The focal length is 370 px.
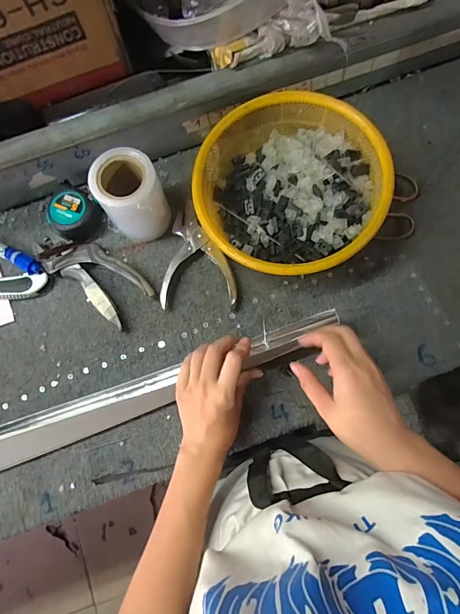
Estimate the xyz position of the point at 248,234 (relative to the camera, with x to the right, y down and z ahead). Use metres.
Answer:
(0.024, -0.092, 0.468)

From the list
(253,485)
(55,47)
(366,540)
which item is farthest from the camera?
(55,47)

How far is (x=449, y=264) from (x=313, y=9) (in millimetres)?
354

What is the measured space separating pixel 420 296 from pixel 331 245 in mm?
146

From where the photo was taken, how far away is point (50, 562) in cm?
122.7

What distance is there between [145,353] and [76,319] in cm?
10.4

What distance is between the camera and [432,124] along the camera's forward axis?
0.54 metres

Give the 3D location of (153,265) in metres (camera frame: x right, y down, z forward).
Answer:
(-0.105, -0.057, 0.503)

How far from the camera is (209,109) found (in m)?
0.48

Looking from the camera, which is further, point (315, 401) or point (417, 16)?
point (417, 16)

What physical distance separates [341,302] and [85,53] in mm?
451

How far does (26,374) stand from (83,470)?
0.467ft

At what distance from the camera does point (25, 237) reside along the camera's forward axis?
510 mm

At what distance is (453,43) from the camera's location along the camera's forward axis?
52.8 centimetres

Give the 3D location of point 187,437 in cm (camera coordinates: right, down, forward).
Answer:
(-4.7, 14.6, 41.3)

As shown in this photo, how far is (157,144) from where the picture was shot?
1.644 ft

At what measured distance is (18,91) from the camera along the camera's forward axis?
463 millimetres

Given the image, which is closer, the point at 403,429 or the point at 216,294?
the point at 403,429

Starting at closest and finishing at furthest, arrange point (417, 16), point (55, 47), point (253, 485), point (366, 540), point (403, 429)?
point (366, 540) < point (403, 429) < point (253, 485) < point (55, 47) < point (417, 16)

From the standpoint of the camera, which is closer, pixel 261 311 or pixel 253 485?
pixel 253 485

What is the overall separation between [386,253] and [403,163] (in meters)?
0.14

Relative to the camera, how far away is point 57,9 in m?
0.39

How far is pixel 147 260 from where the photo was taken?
0.51 metres
